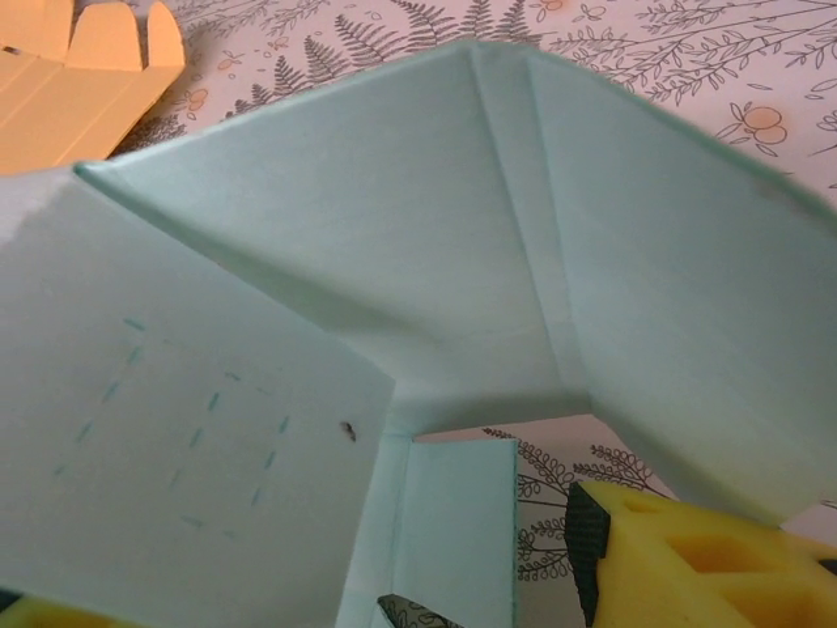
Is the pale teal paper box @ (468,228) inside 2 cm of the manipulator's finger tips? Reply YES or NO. NO
